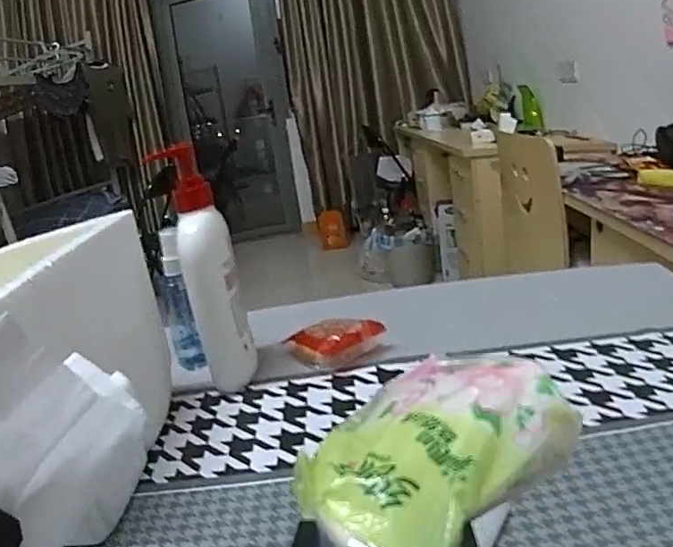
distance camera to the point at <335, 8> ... 3.5 metres
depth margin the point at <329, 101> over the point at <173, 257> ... 3.2 metres
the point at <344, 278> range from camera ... 2.9 metres
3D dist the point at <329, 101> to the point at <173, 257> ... 3.4 metres
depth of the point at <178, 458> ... 0.4 metres
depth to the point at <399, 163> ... 3.2 metres
